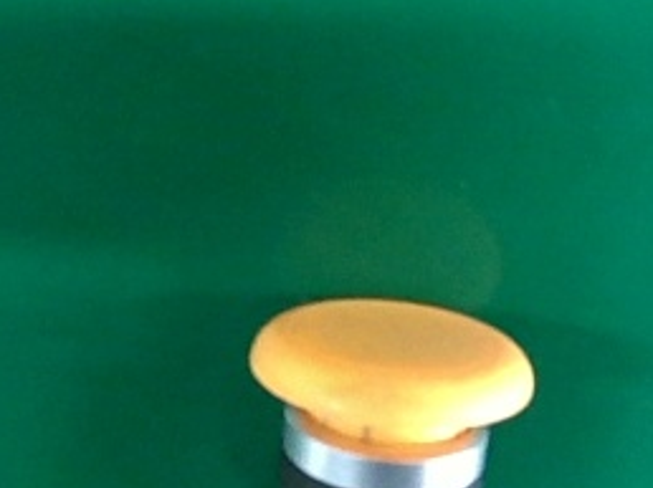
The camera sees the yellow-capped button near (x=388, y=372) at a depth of 0.133 m.
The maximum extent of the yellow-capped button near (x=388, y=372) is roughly 0.039 m.
